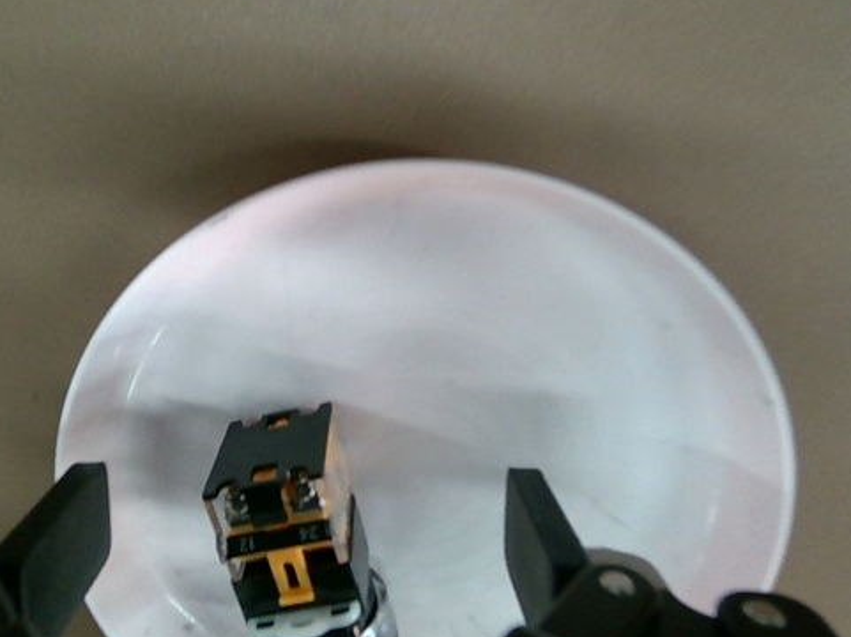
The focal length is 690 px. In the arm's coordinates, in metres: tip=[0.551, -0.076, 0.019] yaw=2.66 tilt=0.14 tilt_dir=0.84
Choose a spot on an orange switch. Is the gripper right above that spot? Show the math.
Orange switch: pixel (294, 537)
Where the gripper would land: (313, 485)
Gap right in the image: about -0.003 m
Gap up in the image: about -0.006 m
Image right, in the arm's axes = (cos(yaw), sin(yaw)) = (cos(2.66), sin(2.66)) = (-0.886, 0.463)
Image up, in the arm's axes = (-sin(yaw), cos(yaw)) = (-0.463, -0.886)
Move = gap right * image right + gap up * image up = -0.003 * (-0.886, 0.463) + (-0.006) * (-0.463, -0.886) = (0.005, 0.004) m
Goal = tip + move = (0.551, -0.076) + (0.005, 0.004) = (0.556, -0.072) m
Length of the move = sqrt(0.005^2 + 0.004^2) = 0.006 m
Lined up (within 0.02 m)? 0.006 < 0.02, so yes
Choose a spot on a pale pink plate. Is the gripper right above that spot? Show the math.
Pale pink plate: pixel (496, 322)
Where the gripper would land: (313, 485)
Gap right in the image: about 0.045 m
Gap up in the image: about 0.034 m
Image right, in the arm's axes = (cos(yaw), sin(yaw)) = (cos(2.66), sin(2.66)) = (-0.886, 0.463)
Image up, in the arm's axes = (-sin(yaw), cos(yaw)) = (-0.463, -0.886)
Move = gap right * image right + gap up * image up = 0.045 * (-0.886, 0.463) + 0.034 * (-0.463, -0.886) = (-0.056, -0.009) m
Goal = tip + move = (0.551, -0.076) + (-0.056, -0.009) = (0.495, -0.085) m
Length of the move = sqrt((-0.056)^2 + (-0.009)^2) = 0.057 m
Lined up (within 0.02 m)? 0.057 >= 0.02, so no
